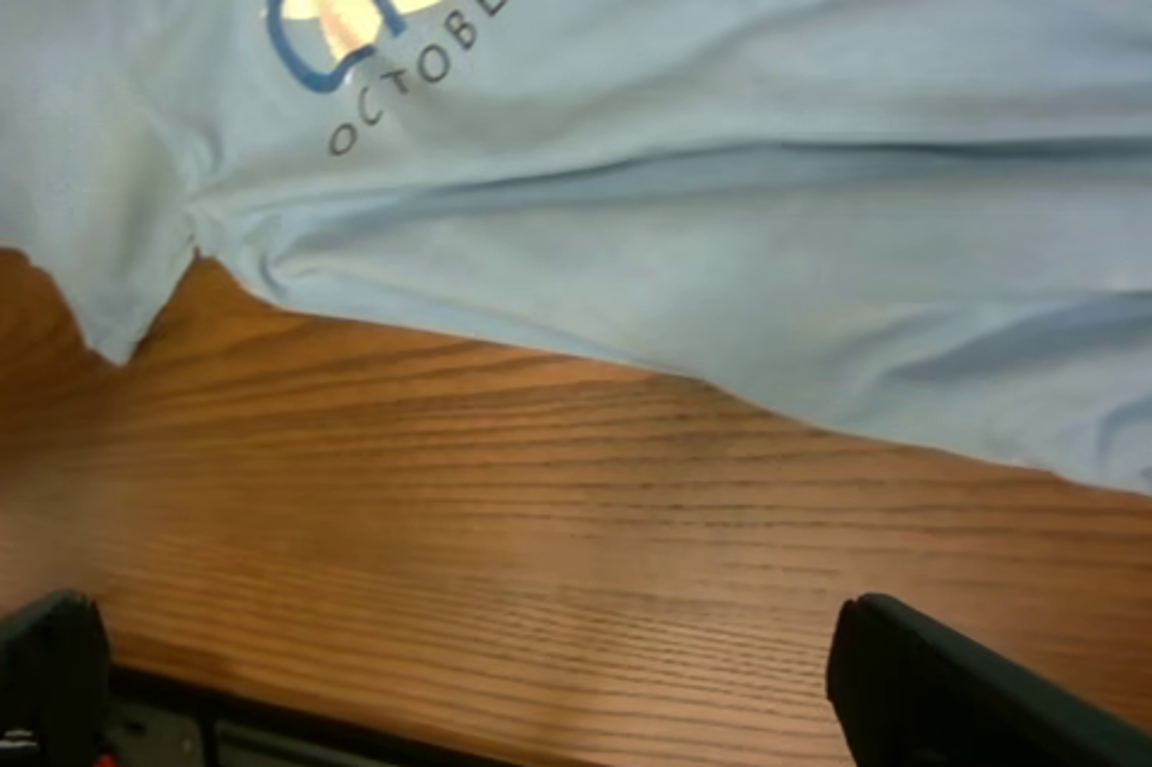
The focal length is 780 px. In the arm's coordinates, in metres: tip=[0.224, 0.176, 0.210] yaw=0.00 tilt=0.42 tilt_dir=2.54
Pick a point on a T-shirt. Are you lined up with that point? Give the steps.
T-shirt: pixel (806, 159)
Going straight down, the gripper lands at: (662, 344)
Error right in the picture ≈ 0.044 m
Error up in the picture ≈ 0.064 m
Picture right, in the arm's axes = (cos(yaw), sin(yaw)) = (cos(0.00), sin(0.00)) = (1.000, 0.000)
Picture up, in the arm's axes = (-sin(yaw), cos(yaw)) = (0.000, 1.000)
Move = error right × picture right + error up × picture up = 0.044 × (1.000, 0.000) + 0.064 × (0.000, 1.000) = (0.044, 0.064) m
New position = tip + move = (0.224, 0.176) + (0.044, 0.064) = (0.268, 0.240) m
Distance to move = √(0.044² + 0.064²) = 0.078 m
Lined up (within 0.02 m)? 0.078 ≥ 0.02, so no
